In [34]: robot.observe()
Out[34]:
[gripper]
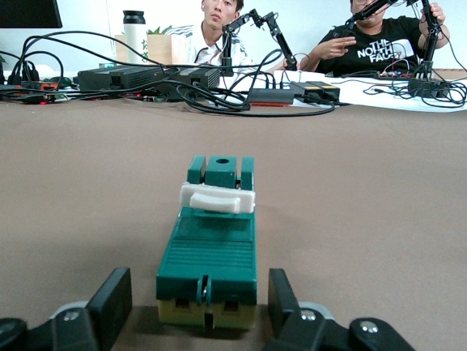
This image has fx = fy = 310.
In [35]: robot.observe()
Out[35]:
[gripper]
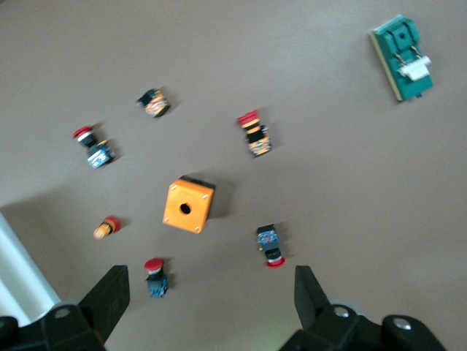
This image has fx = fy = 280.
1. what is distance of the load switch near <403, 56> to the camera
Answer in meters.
0.420 metres
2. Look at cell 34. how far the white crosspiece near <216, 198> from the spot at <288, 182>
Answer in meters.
0.146 metres
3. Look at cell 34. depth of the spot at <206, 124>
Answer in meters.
0.481 metres
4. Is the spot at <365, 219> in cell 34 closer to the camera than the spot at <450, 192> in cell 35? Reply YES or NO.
YES
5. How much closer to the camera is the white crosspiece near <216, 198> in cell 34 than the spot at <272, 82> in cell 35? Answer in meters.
0.327 metres
